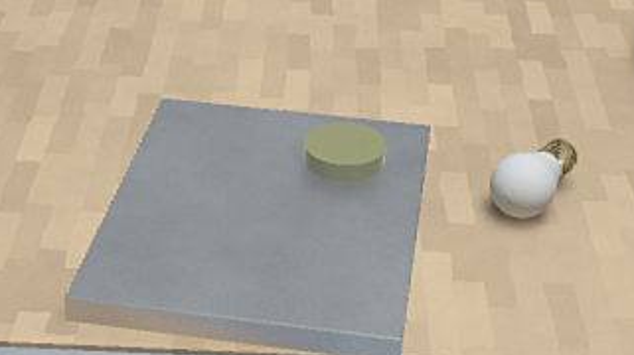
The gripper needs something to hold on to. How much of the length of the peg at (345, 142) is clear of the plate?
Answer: 0.006 m
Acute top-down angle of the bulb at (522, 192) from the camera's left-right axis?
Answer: 51 degrees
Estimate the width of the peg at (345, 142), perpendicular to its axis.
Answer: 0.027 m
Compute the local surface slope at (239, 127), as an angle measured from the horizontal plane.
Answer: 0 degrees
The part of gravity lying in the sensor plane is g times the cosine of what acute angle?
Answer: 33 degrees
